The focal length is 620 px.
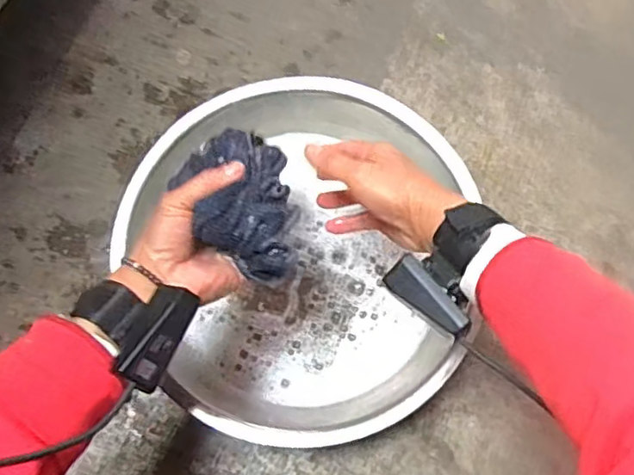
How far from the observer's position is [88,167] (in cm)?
76.5

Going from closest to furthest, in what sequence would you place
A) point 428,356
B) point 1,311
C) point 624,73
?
point 428,356
point 1,311
point 624,73

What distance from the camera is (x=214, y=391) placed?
0.651 m

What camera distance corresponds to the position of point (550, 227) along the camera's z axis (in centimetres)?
73.5

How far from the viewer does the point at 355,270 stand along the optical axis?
27.12 inches

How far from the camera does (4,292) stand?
73.0 cm

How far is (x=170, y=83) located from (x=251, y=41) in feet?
0.390

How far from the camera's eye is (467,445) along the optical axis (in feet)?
2.195

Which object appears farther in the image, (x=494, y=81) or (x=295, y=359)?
(x=494, y=81)

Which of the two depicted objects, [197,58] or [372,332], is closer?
[372,332]

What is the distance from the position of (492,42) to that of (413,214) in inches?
17.86

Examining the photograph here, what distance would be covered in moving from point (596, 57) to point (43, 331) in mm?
737

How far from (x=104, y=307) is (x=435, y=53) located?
0.555m

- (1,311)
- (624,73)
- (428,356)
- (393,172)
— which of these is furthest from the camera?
(624,73)

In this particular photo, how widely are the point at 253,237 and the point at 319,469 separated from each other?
320 mm

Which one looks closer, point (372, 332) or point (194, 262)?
point (194, 262)

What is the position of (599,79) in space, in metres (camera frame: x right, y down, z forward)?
(0.366, -0.205, 0.793)

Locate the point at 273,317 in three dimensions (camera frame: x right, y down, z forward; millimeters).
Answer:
(-47, 88, 673)

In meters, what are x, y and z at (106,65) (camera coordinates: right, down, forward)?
(-0.276, -0.225, 0.809)

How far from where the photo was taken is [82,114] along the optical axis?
793 millimetres

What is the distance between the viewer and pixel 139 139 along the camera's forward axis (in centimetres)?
78.0

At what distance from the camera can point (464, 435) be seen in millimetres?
673

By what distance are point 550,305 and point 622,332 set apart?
0.045 metres
